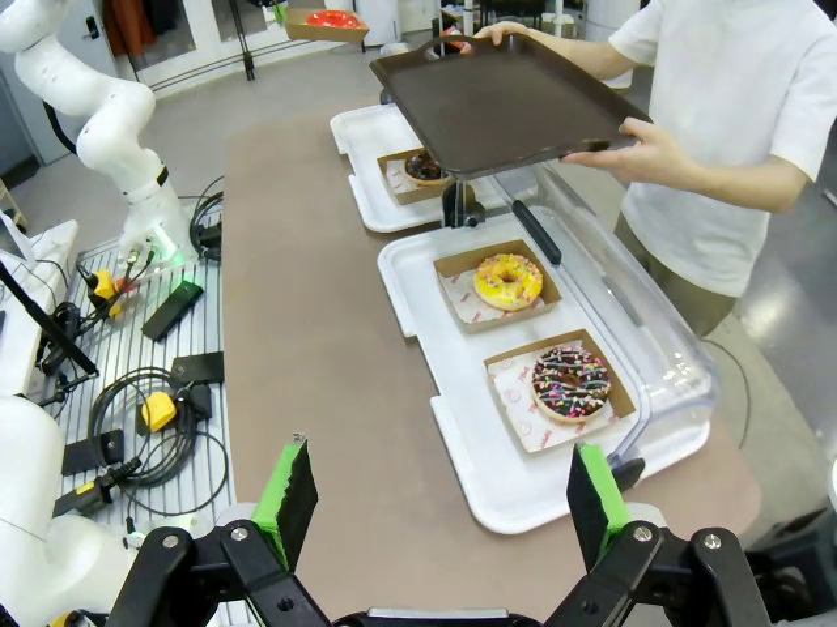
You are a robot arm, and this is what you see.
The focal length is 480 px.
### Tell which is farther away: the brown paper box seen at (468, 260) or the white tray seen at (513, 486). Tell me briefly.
The brown paper box is further.

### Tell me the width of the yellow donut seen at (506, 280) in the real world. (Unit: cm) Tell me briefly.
It measures about 9.2 cm.

